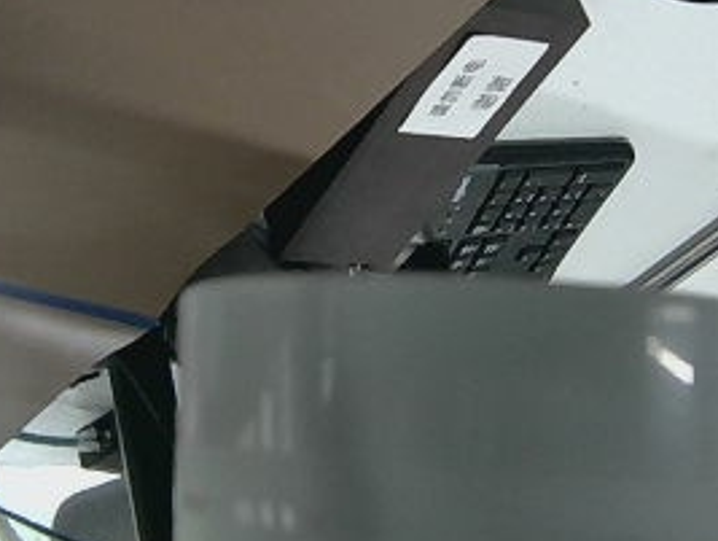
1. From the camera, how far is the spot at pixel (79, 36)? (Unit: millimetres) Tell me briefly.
The spot at pixel (79, 36) lies at roughly 485 mm from the camera.
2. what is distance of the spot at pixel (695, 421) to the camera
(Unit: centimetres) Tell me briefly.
The distance from the camera to the spot at pixel (695, 421) is 11.7 cm.
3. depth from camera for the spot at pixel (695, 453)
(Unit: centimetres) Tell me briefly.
The depth of the spot at pixel (695, 453) is 11.7 cm.
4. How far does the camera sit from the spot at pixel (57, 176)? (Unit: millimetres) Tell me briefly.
Measured from the camera, the spot at pixel (57, 176) is 562 mm away.
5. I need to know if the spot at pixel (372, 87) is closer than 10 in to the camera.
No.
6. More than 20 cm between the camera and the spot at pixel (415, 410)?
No.
